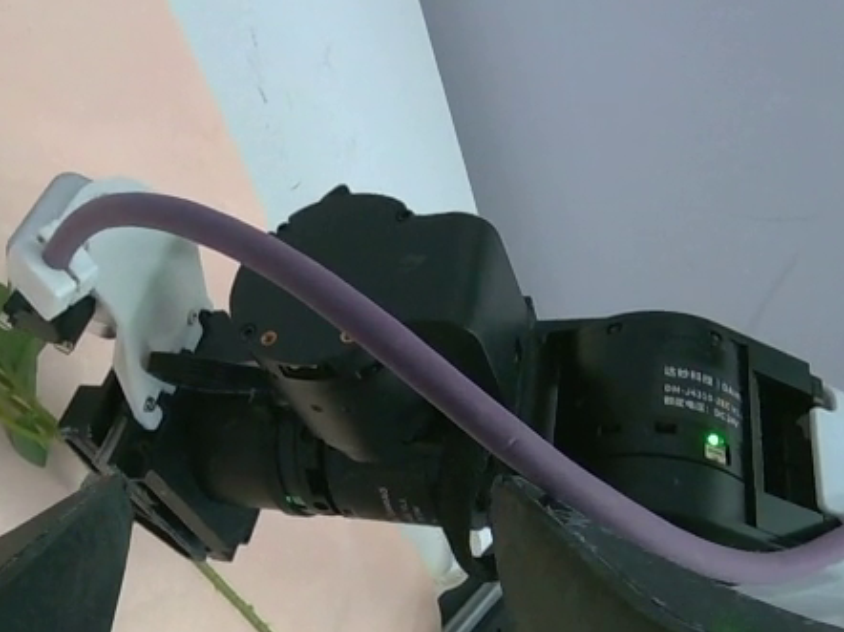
### With 12 o'clock as straight ahead, which is closer to the direction of the green stem at x=233, y=598 for a viewer in front of the camera looking back at it: 3 o'clock or 9 o'clock?
3 o'clock

### If the paper at x=18, y=67 were slid sideways to the farther side edge of the photo, which edge would it reach, left or right?
right

### As the wrist camera sees it, which direction, left or right, brings the gripper toward contact with the green stem at x=233, y=598?
left

